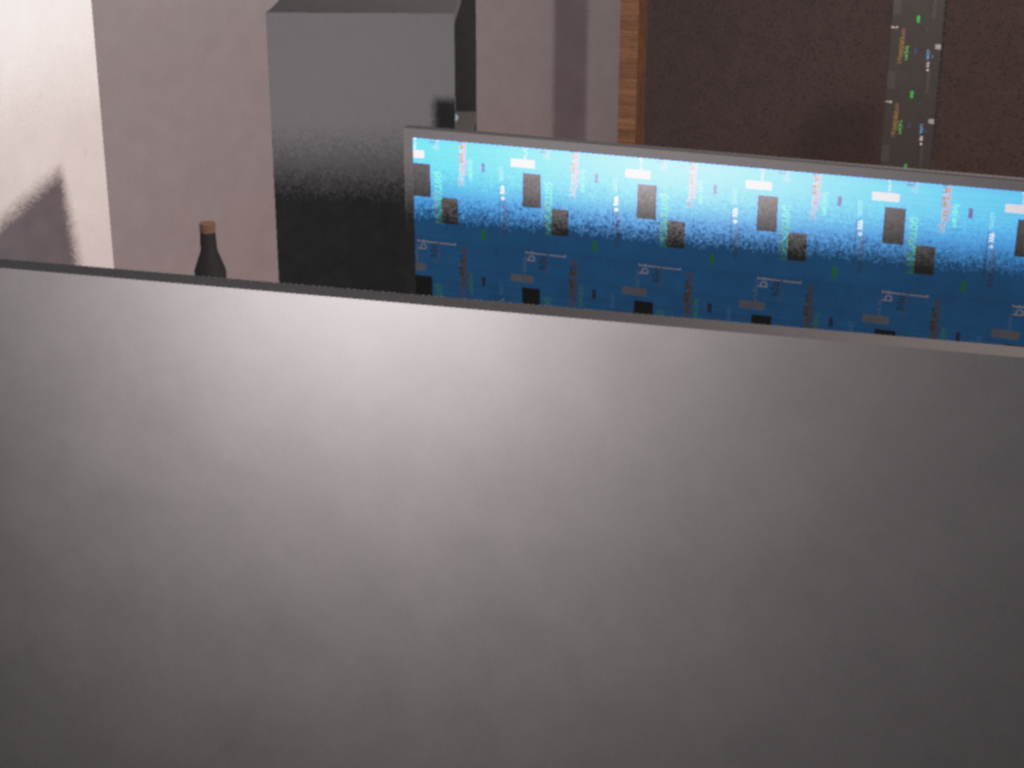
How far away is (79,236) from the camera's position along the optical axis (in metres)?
2.212

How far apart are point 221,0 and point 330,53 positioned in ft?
10.348

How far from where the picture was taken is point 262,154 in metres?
4.773

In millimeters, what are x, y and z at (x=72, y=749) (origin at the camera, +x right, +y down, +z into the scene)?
(-349, 290, 1345)

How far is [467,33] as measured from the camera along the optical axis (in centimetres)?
202.5

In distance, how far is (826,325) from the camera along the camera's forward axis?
137.7 cm

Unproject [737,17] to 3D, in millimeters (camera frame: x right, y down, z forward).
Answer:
(748, -1215, 5619)

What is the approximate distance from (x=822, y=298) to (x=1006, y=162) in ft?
13.121

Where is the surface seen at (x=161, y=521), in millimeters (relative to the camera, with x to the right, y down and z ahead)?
(-258, 101, 1246)

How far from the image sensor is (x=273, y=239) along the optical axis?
16.014 ft

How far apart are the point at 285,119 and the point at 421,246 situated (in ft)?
0.617

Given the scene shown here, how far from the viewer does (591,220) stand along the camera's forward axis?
4.656ft

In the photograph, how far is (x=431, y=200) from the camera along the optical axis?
4.810ft

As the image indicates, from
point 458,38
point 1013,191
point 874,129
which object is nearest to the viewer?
point 1013,191

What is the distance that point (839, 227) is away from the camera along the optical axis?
1.345m

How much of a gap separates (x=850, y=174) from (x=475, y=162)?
1.041 ft

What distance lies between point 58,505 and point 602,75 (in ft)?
15.651

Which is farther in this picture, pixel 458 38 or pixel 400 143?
pixel 458 38

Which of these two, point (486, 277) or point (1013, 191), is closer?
point (1013, 191)

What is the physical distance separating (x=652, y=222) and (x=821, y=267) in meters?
0.144

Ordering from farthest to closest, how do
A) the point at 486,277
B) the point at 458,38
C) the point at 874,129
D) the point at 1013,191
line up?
1. the point at 874,129
2. the point at 458,38
3. the point at 486,277
4. the point at 1013,191

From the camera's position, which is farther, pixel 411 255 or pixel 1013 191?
pixel 411 255

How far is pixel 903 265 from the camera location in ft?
4.388
